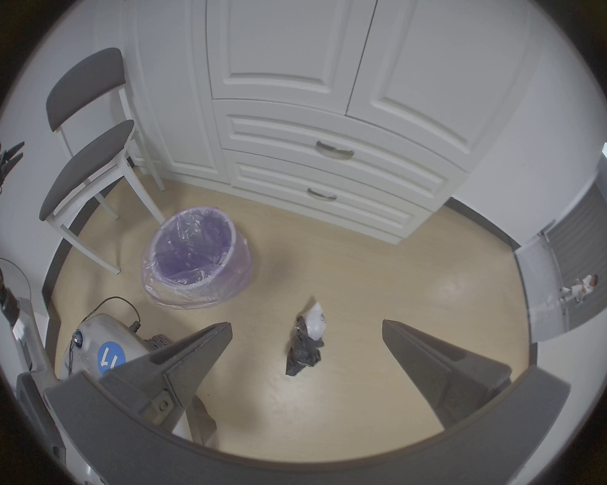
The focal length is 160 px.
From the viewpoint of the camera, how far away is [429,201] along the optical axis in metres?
0.45

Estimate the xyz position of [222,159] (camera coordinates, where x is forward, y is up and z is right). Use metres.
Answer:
(0.554, 0.322, -0.313)

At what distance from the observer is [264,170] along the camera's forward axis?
56.2cm

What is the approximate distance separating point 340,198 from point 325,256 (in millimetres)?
229

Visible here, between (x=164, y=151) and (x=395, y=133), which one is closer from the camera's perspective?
(x=395, y=133)

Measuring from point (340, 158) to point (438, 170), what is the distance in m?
0.29

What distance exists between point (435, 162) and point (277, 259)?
1.975 ft

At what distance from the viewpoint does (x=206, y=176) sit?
651 millimetres

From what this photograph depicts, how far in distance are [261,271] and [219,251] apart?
0.584ft

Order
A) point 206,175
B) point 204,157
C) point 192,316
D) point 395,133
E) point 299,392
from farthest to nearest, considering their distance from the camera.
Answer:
1. point 206,175
2. point 204,157
3. point 192,316
4. point 299,392
5. point 395,133

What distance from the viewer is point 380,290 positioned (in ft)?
1.95

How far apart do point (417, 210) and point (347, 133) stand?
0.36 meters

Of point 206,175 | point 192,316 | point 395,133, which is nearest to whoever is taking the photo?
point 395,133

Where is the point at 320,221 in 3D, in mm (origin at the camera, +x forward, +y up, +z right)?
(724, 96, 74)

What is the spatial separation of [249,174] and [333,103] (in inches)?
15.55

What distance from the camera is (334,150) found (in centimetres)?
42.0

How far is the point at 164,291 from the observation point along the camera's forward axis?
28.0cm

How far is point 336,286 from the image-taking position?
582 mm

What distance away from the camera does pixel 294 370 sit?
351mm

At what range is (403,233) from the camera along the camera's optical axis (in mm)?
616

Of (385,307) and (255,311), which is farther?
(385,307)

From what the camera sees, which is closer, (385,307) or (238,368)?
(238,368)

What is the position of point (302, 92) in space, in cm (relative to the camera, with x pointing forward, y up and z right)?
(31.6, 36.9, -0.4)
